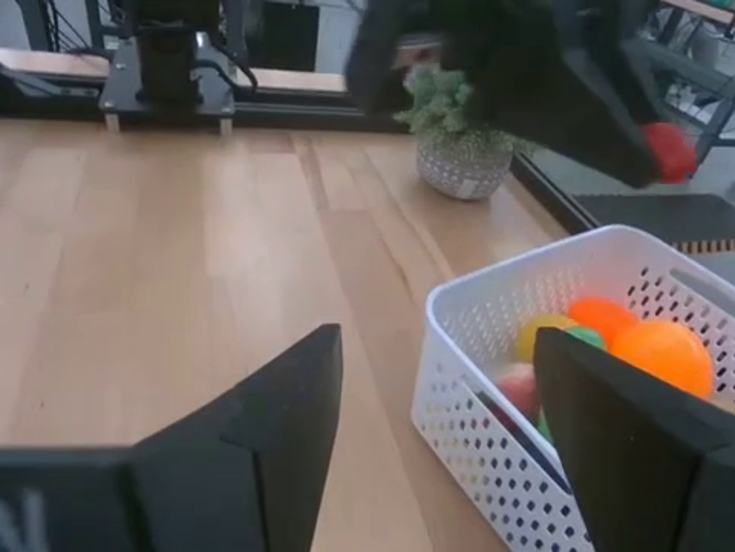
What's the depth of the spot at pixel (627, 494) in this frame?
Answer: about 7.0 cm
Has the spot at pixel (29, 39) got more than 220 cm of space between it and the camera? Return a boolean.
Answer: false
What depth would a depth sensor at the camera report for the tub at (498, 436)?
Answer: about 21.5 cm
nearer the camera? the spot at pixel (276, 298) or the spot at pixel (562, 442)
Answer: the spot at pixel (562, 442)
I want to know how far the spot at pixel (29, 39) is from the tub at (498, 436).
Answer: about 188.1 cm
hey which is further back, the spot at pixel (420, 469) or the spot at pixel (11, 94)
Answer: the spot at pixel (11, 94)
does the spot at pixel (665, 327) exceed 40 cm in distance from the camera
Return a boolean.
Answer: false
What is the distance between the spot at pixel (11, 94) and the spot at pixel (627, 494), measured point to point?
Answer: about 58.4 cm
